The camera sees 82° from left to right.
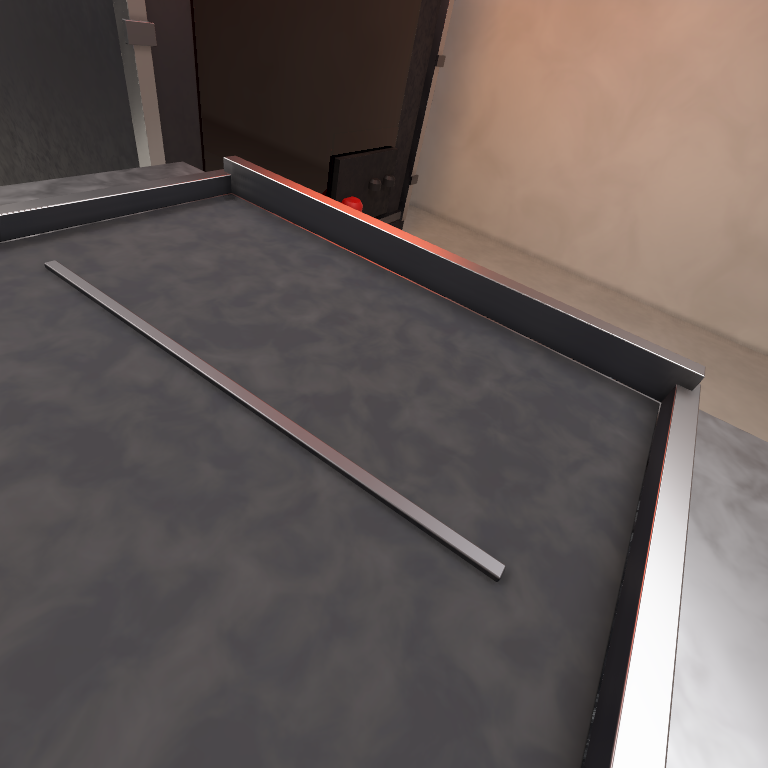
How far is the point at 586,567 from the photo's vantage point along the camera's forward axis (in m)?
0.382

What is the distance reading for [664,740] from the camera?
0.863ft

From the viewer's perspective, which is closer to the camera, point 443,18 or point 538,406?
point 538,406

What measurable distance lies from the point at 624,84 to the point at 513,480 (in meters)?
2.899

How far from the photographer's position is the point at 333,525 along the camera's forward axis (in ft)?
1.201

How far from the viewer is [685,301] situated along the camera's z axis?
2743 mm

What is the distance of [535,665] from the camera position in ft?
1.030

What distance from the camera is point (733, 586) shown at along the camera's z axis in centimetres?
42.2

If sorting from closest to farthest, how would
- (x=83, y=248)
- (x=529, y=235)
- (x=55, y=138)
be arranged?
1. (x=83, y=248)
2. (x=55, y=138)
3. (x=529, y=235)

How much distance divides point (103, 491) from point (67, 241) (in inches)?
17.54

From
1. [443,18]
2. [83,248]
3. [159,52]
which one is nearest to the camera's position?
[83,248]

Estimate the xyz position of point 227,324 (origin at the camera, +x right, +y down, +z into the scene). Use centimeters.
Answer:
(-19.3, -7.4, 54.1)

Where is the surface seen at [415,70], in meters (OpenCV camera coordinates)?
(0.162, -1.609, 2.247)

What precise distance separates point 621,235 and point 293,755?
3.170 meters

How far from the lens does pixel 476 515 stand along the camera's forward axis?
15.76 inches

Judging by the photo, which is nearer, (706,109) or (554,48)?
(706,109)

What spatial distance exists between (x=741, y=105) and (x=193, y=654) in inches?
124.01

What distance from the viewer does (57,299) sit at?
516 mm

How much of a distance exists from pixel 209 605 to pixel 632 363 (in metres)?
0.566

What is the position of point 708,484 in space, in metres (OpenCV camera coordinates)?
(0.387, 0.120, 0.522)

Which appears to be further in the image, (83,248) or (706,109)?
(706,109)

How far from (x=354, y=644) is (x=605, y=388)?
1.529 ft

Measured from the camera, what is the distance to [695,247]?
8.485 feet
